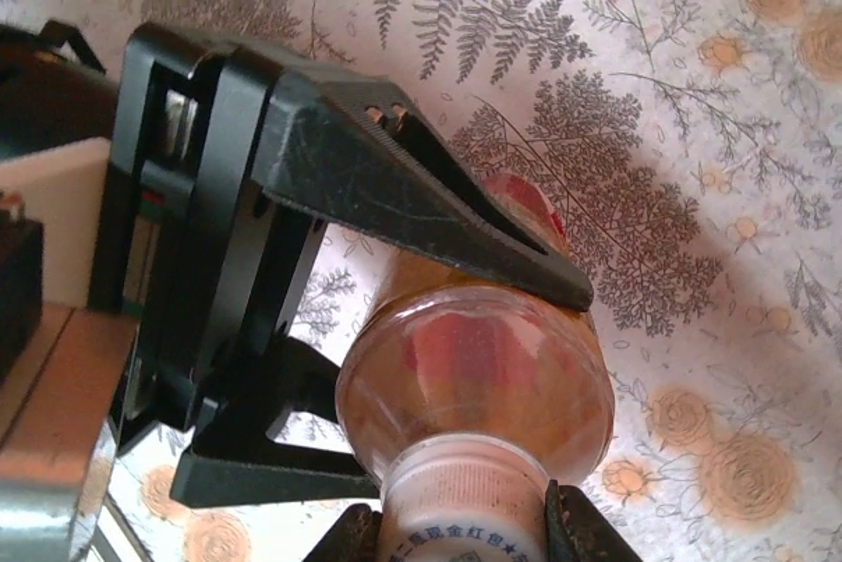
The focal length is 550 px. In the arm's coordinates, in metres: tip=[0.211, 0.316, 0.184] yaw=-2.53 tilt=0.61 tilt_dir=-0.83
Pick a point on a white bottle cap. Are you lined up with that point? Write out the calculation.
White bottle cap: at (463, 550)
Spot straight below the gripper: (487, 450)
Offset right in the image: about 0.002 m
Offset up in the image: about -0.001 m
Image right, in the arm's axes = (cos(yaw), sin(yaw)) = (cos(-2.53), sin(-2.53)) = (-0.819, -0.574)
Image up, in the arm's axes = (-sin(yaw), cos(yaw)) = (0.574, -0.819)
Move = offset right * image right + offset up * image up = 0.002 * (-0.819, -0.574) + (-0.001) * (0.574, -0.819) = (-0.002, 0.000) m
Goal = tip + move = (0.211, 0.316) + (-0.002, 0.000) = (0.209, 0.316) m
Length of the move = sqrt((-0.002)^2 + 0.000^2) = 0.002 m
Lined up (within 0.02 m)? 0.002 < 0.02, so yes
